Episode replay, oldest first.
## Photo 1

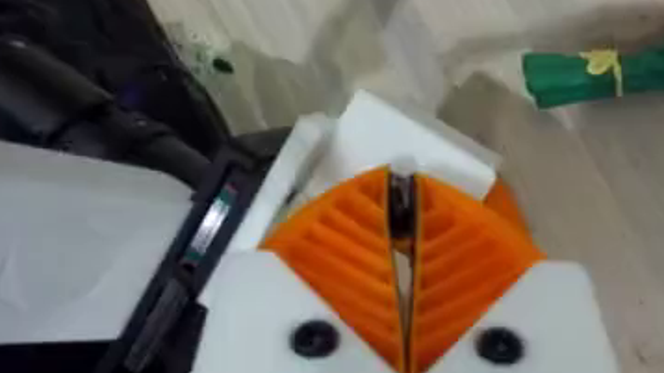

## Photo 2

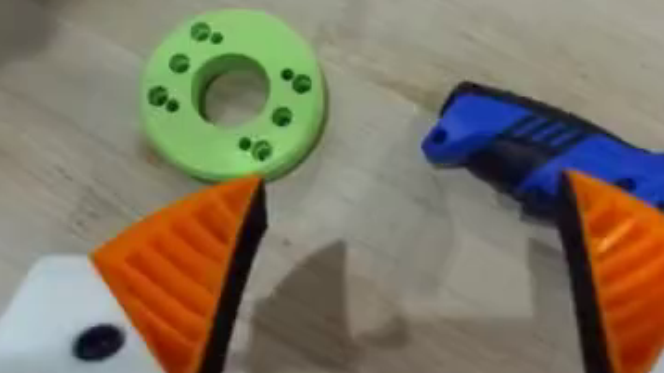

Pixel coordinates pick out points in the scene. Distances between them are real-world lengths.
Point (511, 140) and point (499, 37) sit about 3in from each other.
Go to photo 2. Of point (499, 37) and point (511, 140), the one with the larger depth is point (499, 37).
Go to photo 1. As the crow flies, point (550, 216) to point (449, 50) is 4in.
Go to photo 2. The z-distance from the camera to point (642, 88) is 14in.
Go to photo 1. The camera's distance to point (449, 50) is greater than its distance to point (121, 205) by 7in.
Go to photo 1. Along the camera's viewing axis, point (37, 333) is 8in out.
